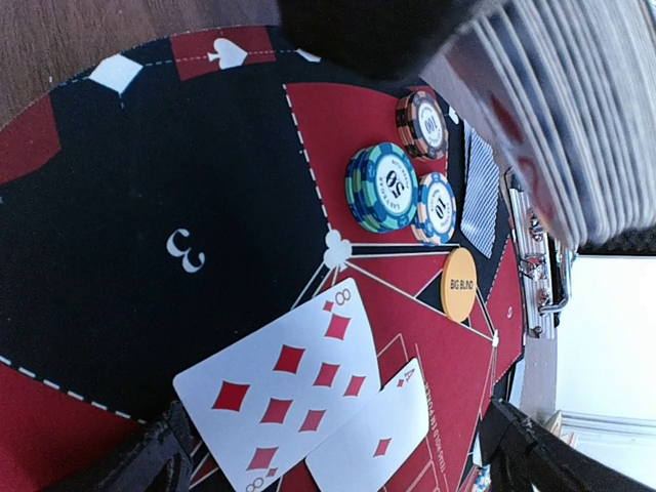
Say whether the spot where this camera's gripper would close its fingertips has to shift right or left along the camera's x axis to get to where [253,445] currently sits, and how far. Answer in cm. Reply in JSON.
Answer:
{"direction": "left", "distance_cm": 3.0}

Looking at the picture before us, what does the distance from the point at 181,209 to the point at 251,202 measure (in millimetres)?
25

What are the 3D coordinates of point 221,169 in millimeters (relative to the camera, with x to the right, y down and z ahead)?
(-36, -24, 107)

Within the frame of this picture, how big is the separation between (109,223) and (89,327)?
0.095 ft

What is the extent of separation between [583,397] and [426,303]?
2.248 feet

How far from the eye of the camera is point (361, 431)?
0.489 ft

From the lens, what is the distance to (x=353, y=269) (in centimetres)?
14.9

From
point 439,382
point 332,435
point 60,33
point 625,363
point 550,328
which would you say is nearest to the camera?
point 60,33

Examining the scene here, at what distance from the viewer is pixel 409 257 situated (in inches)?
7.04

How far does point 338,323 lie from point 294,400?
1.42 inches

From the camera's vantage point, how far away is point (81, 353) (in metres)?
0.074

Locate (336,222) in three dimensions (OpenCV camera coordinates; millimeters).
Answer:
(1, -8, 143)

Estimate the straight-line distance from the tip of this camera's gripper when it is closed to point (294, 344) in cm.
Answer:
4.0

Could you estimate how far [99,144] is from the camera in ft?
0.261

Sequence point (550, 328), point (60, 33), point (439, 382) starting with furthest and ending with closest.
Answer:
point (550, 328) → point (439, 382) → point (60, 33)

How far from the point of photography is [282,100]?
125 mm

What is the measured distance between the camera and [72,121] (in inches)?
2.89

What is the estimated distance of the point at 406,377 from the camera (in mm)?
174

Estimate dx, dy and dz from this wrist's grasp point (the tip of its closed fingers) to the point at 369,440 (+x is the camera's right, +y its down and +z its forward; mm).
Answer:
(16, 43, 60)

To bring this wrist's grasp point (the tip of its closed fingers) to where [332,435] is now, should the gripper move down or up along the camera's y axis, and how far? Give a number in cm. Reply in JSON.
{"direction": "down", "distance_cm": 2.9}

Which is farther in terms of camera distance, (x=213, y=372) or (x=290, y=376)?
(x=290, y=376)

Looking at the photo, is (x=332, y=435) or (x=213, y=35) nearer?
(x=213, y=35)

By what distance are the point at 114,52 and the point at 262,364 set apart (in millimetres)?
115

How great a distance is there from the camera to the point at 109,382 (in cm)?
7.8

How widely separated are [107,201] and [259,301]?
6.0cm

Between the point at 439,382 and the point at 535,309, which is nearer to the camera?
the point at 439,382

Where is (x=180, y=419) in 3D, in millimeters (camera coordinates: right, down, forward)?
(-45, 53, 88)
